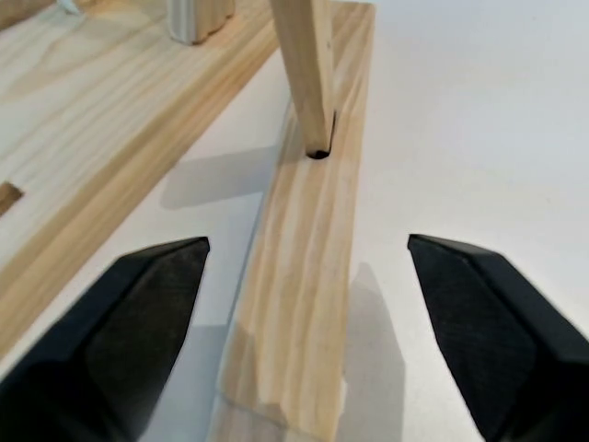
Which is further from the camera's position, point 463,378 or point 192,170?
point 192,170

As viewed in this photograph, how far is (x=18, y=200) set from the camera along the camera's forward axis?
111mm

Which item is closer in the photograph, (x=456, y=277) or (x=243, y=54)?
(x=456, y=277)

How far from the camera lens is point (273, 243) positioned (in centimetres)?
9.4

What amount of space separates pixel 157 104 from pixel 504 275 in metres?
0.154

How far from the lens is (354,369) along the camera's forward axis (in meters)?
0.105

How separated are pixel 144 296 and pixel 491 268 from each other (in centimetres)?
8.0

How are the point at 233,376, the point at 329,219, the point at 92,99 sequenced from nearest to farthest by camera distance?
the point at 233,376, the point at 329,219, the point at 92,99

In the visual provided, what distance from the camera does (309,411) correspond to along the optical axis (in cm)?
6.9

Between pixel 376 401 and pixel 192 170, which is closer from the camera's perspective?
pixel 376 401

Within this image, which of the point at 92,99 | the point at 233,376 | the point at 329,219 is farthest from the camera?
the point at 92,99

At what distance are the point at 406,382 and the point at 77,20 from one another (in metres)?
0.270

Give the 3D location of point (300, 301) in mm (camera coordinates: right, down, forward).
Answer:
(1, 20, 85)

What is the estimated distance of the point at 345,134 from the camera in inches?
4.37

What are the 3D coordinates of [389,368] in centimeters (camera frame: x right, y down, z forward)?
(3.4, 5.0, 10.5)

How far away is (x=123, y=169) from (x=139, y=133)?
0.059ft

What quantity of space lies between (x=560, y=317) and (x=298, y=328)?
0.192ft

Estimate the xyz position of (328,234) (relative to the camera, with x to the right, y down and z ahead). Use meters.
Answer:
(0.010, 0.000, 0.094)

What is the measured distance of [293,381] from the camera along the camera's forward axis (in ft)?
0.235

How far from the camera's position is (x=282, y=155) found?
0.108 m

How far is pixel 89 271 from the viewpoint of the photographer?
0.130 m

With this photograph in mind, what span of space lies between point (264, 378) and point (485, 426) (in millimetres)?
53

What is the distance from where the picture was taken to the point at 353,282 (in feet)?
0.394
